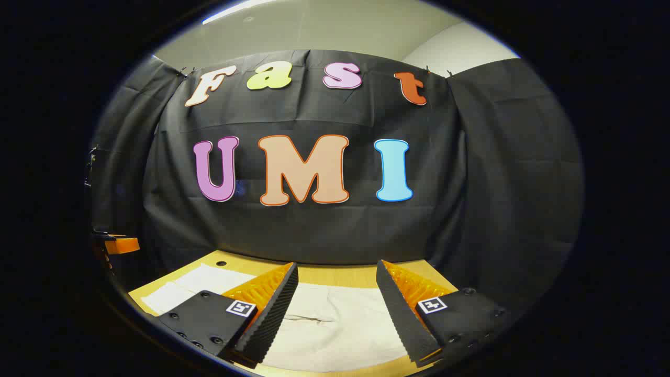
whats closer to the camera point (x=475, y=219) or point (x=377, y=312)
point (x=377, y=312)
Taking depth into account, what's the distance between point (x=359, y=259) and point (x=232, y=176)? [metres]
0.718 m
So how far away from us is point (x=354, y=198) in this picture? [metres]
0.697 m
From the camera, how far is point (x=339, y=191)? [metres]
0.689 m
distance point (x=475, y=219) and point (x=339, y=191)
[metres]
0.755 m
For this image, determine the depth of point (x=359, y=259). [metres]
0.713 m
